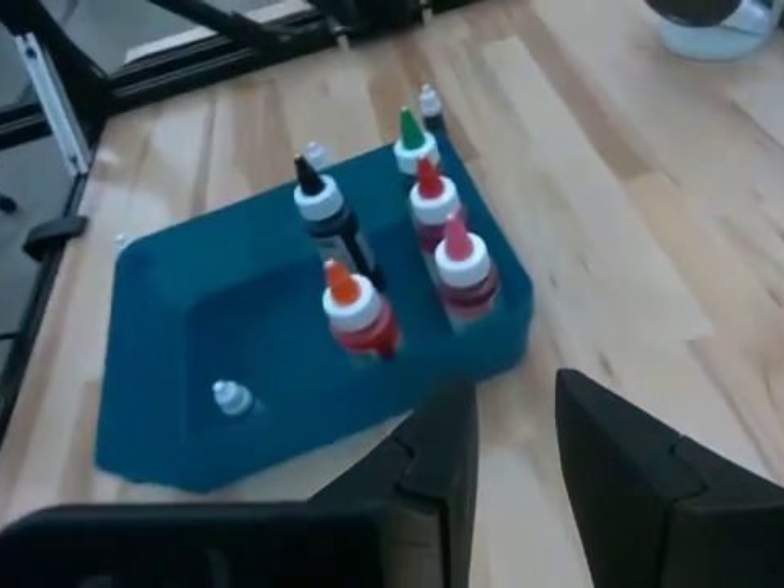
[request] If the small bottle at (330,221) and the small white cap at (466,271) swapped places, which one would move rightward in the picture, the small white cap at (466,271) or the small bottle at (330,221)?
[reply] the small bottle
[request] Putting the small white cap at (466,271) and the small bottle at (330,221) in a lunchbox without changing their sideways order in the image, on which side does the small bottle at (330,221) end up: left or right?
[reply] left
